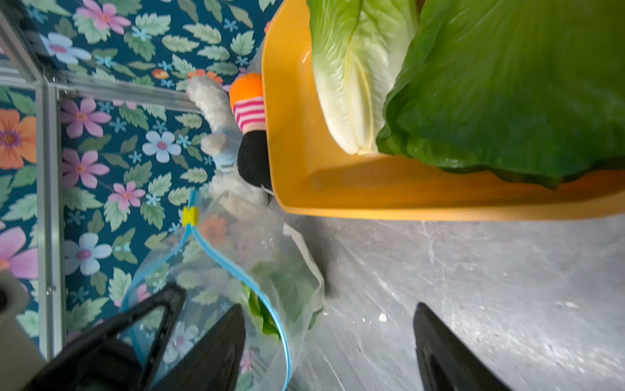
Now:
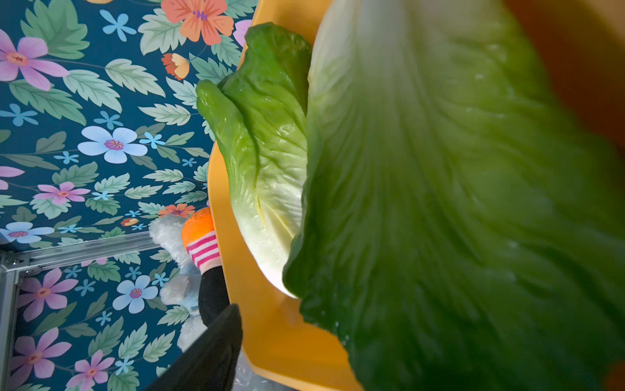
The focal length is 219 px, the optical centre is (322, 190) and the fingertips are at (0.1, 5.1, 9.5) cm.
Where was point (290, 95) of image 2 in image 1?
out of view
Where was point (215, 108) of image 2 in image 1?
out of view
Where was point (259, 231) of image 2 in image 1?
[333, 89]
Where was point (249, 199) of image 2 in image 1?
[332, 56]
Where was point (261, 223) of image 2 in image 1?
[340, 80]
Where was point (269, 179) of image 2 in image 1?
[364, 36]
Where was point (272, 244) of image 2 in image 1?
[343, 102]
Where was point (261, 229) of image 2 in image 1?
[335, 88]
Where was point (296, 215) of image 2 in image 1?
[376, 78]
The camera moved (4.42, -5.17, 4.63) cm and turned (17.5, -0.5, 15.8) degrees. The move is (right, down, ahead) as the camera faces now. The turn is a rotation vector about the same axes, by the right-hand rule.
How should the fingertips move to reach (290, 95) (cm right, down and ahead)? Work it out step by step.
Match in image 1: out of view, so can't triangulate
Depth: about 13.5 cm
Right of the camera: about -2.0 cm
Down from the camera: about -5.5 cm
From the fingertips = (right, down, depth) - fingertips = (-2.0, -5.5, 13.5) - (0.1, 5.1, 9.5) = (-2.1, -10.6, 4.0) cm
Between the fingers? no
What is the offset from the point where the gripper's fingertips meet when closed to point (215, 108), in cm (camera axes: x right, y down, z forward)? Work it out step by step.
Match in image 1: out of view, so can't triangulate
Depth: about 15.4 cm
Right of the camera: about -7.6 cm
Down from the camera: about -5.4 cm
From the fingertips = (right, down, depth) - fingertips = (-7.6, -5.4, 15.4) - (0.1, 5.1, 9.5) = (-7.7, -10.5, 5.9) cm
Between the fingers? no
